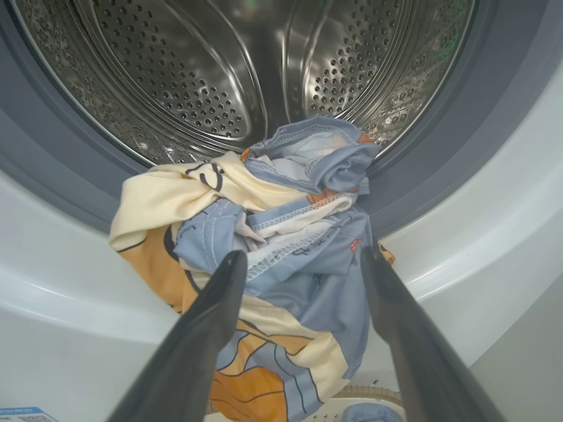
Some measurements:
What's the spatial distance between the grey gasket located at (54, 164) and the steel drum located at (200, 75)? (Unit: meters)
Approximately 0.383 meters.
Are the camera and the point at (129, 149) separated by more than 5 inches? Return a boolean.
True
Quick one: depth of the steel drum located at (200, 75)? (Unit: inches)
Approximately 19.1 inches.
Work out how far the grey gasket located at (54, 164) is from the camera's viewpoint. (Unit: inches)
Approximately 6.3 inches.
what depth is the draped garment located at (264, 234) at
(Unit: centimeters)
Approximately 17.4 centimeters.
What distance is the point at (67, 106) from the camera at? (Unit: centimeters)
Approximately 20.9 centimeters.
